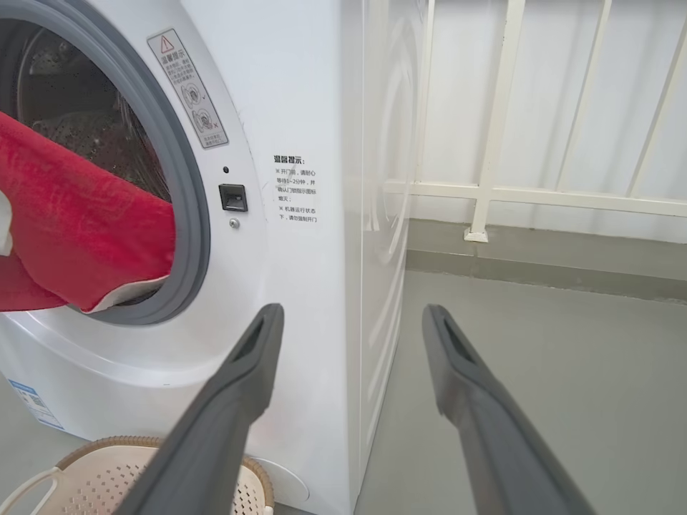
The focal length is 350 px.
- What depth does the camera see the point at (117,140) at? Round it. Write numbers in words.
- Sixty-nine centimetres
- What depth does the camera see the point at (544,234) at? Round it. Write numbers in words.
- One hundred twenty-one centimetres
- What depth does the camera see the white railing at pixel (599,200) at? Round it. Write numbers in words.
- One hundred four centimetres
- What depth does the camera see the basket at pixel (99,478) at? Round it. Write numbers in words.
- Forty-four centimetres
